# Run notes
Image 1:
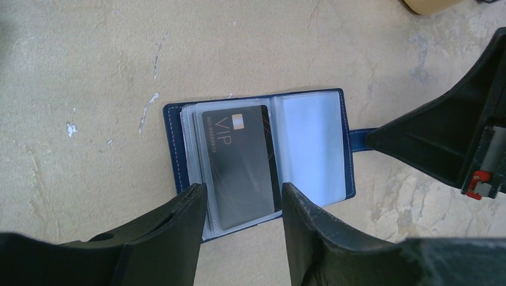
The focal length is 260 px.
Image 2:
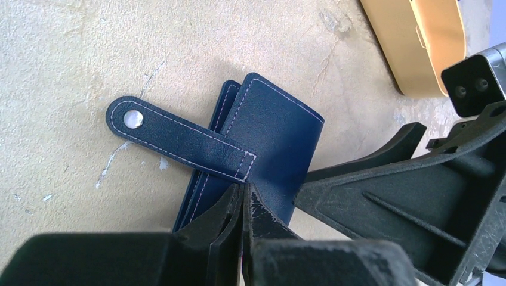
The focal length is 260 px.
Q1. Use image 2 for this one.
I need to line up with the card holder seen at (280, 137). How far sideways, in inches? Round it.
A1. right 1

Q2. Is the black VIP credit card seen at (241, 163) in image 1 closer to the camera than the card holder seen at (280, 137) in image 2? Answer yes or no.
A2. No

